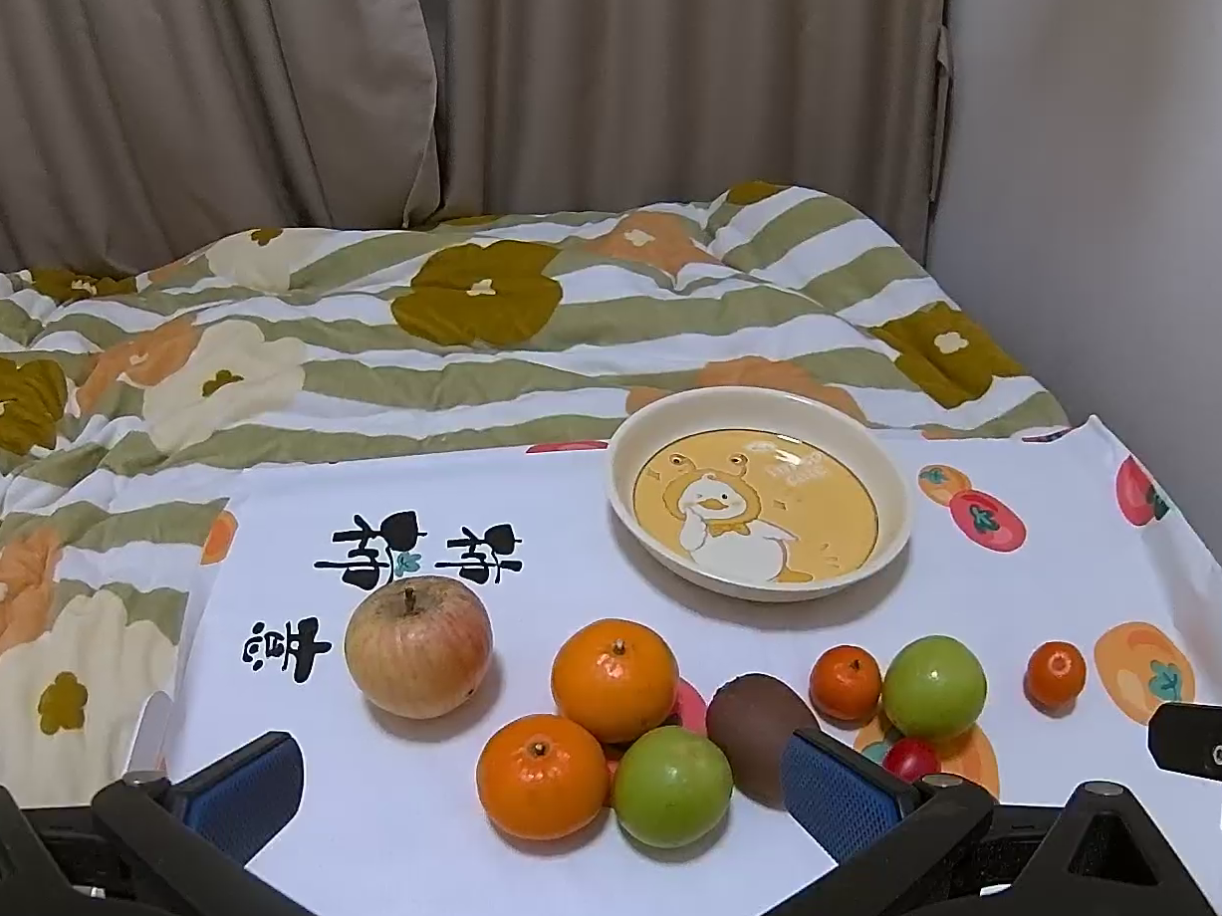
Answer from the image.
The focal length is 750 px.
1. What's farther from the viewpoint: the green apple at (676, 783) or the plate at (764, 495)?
The plate
